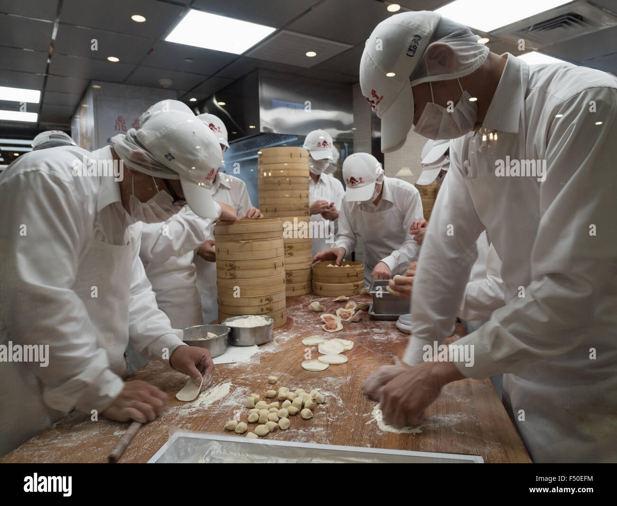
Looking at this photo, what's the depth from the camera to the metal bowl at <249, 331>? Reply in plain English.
Looking through the camera, the metal bowl at <249, 331> is about 146.7 cm away.
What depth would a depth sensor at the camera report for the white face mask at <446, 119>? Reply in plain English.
The white face mask at <446, 119> lies at roughly 95.0 cm from the camera.
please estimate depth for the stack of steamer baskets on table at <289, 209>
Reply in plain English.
Relative to the camera, the stack of steamer baskets on table at <289, 209> sits at a depth of 222.0 cm.
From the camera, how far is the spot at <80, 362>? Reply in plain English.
The spot at <80, 362> lies at roughly 92.4 cm from the camera.
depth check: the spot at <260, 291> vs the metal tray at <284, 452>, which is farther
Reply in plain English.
In this photo, of the spot at <260, 291> and the metal tray at <284, 452>, the more distant one is the spot at <260, 291>.
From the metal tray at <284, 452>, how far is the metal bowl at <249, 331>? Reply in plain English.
As the crow flies, the metal tray at <284, 452> to the metal bowl at <249, 331> is 68.9 cm.
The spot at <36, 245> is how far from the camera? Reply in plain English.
From the viewpoint of this photo, the spot at <36, 245> is 87.3 cm away.
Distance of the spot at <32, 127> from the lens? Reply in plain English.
The camera's distance to the spot at <32, 127> comes out to 85.3 cm.
